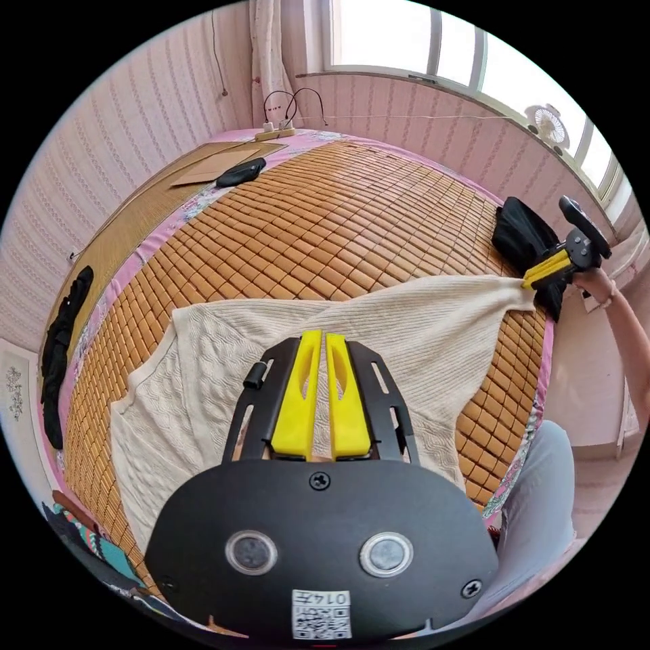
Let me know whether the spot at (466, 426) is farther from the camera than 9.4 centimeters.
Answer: yes
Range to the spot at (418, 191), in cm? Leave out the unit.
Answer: 42.0
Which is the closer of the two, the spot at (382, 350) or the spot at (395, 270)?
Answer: spot at (382, 350)
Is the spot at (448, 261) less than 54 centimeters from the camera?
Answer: yes
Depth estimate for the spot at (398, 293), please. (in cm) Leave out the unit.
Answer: 28.7
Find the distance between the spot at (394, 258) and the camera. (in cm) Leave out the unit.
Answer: 32.3
